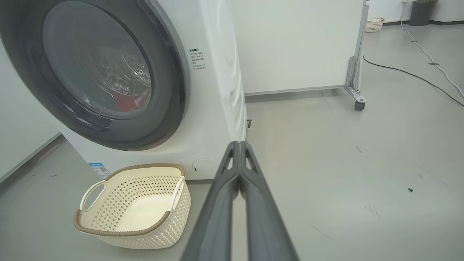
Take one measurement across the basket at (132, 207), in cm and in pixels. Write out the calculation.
Physical size ~ 25.9 cm
Edges: (132, 166), (132, 248)
Apparent size = 248 - 166 = 82 px
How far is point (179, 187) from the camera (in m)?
0.50
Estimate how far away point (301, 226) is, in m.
0.52
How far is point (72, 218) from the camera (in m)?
0.67
